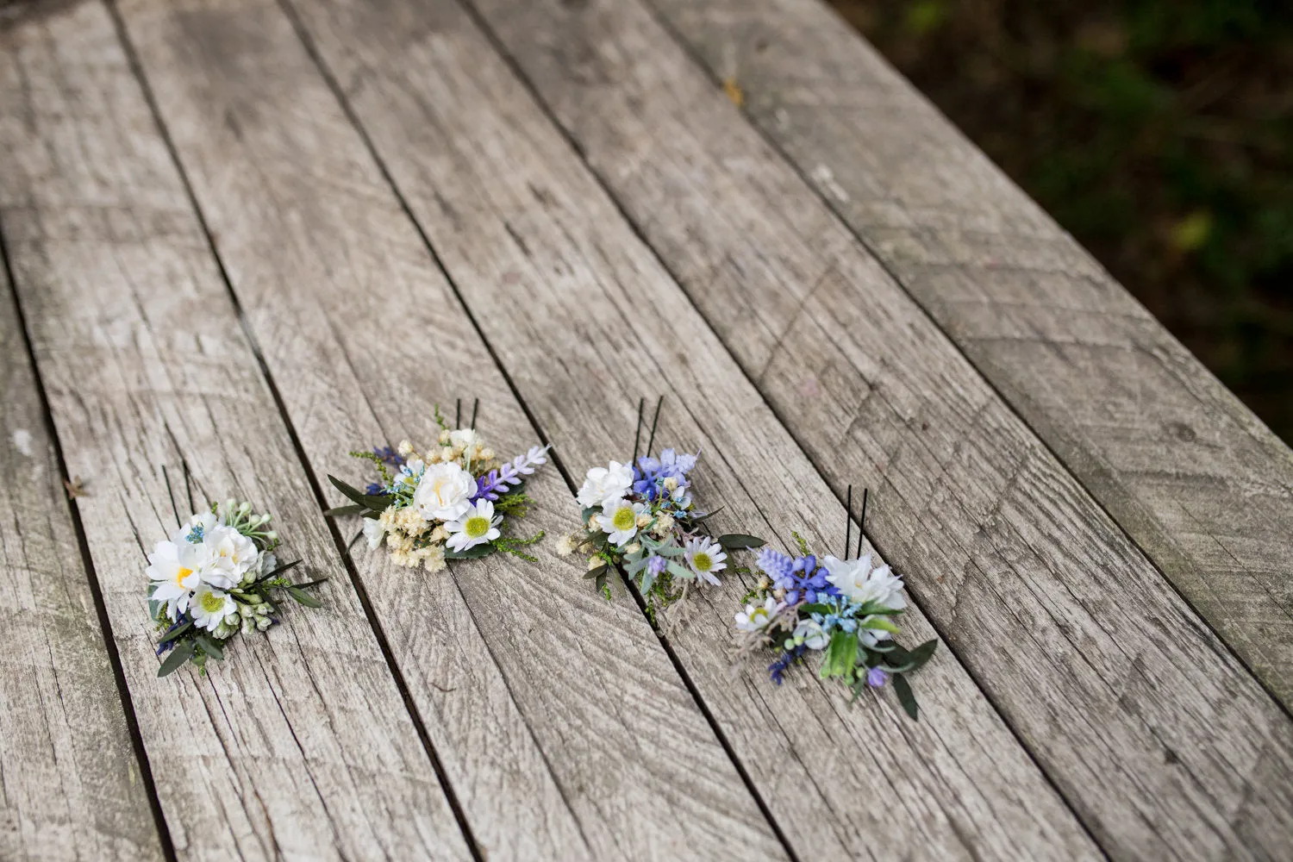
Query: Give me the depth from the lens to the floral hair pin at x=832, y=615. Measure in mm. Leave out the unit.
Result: 465
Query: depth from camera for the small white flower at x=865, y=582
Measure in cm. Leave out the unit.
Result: 47.3
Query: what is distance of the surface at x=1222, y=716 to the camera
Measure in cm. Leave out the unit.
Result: 45.9
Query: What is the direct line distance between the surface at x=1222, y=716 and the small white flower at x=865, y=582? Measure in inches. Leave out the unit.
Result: 5.2
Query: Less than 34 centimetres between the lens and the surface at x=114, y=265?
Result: No.
